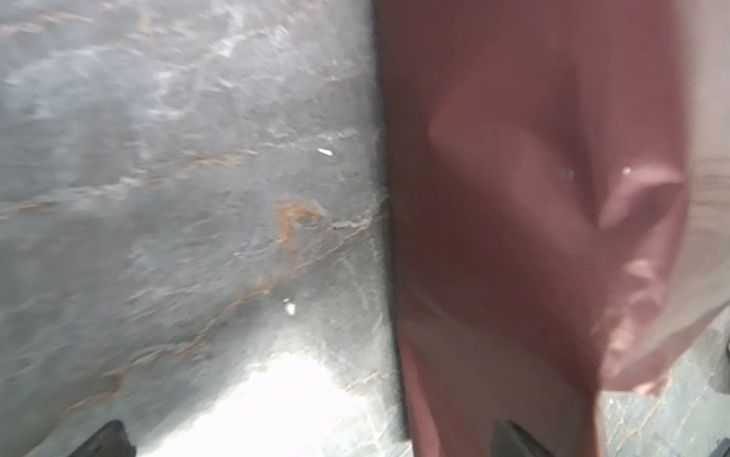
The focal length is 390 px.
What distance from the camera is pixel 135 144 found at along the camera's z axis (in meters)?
0.100

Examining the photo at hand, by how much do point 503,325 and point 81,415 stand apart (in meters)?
0.116

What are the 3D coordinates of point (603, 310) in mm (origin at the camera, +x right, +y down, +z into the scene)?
(52, 17, 96)

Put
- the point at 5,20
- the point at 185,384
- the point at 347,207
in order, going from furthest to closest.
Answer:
the point at 347,207
the point at 185,384
the point at 5,20

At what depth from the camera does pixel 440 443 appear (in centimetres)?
15.5

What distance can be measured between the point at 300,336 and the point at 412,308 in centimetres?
4.2

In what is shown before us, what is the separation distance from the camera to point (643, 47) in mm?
93

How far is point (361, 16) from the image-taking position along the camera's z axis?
14.5cm

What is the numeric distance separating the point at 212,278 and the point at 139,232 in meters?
0.025

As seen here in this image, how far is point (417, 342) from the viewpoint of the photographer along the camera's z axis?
0.492ft

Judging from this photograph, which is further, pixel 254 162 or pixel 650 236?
pixel 254 162

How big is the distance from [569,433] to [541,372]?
1.4cm

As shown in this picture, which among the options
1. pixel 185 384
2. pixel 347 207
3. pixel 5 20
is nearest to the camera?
pixel 5 20

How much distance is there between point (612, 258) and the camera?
0.312 feet

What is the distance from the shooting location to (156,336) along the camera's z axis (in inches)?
4.15

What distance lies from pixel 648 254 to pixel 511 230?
0.027 metres

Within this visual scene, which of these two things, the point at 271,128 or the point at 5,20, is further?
the point at 271,128

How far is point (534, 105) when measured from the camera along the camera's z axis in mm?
102

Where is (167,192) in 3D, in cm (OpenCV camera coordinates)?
(-5.7, -1.0, 10.6)

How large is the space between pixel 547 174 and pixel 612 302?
0.030 meters

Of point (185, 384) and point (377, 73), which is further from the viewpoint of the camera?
point (377, 73)

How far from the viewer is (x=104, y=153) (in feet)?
0.312

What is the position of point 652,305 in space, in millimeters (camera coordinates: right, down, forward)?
(63, 16, 97)
